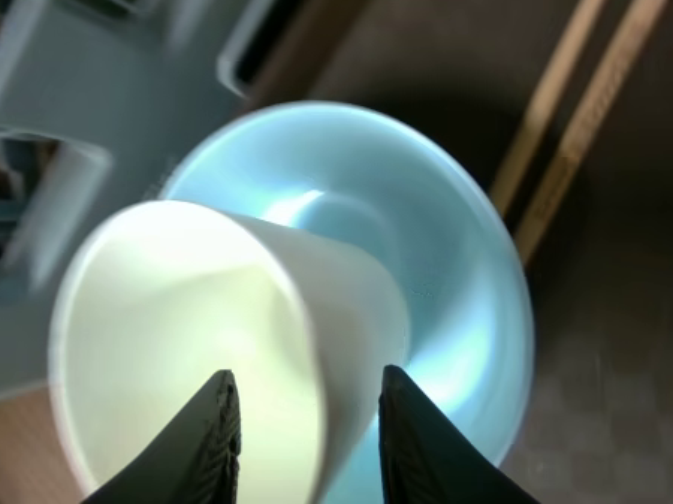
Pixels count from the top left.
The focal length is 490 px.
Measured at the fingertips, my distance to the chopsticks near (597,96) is 130 mm.
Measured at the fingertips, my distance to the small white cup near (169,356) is 45 mm.
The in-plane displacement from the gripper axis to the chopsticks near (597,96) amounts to 90 mm to the right and 48 mm up.
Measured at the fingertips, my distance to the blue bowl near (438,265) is 81 mm.
